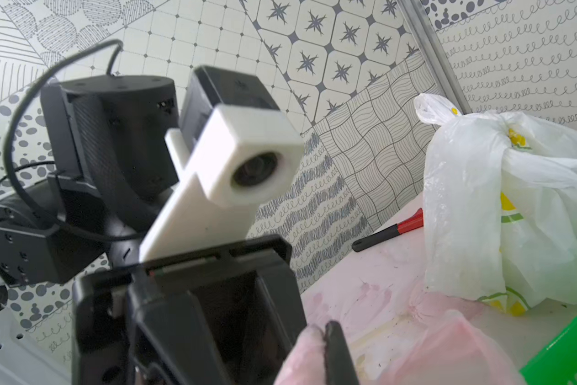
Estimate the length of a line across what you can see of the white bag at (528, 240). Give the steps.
Physical size ≈ 20.8 cm
Edges: (507, 312), (562, 126)
Size in pixels = √((562 - 507)² + (312 - 126)²) = 194 px
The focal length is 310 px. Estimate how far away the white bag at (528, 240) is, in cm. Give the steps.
Distance = focal length × physical size / size in pixels = 310 × 20.8 / 194 = 33.2 cm
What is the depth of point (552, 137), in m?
0.34
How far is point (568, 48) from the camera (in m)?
0.47
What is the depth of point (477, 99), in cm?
70.7
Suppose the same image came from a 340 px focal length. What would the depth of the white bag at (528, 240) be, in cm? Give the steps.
Distance = focal length × physical size / size in pixels = 340 × 20.8 / 194 = 36.5 cm
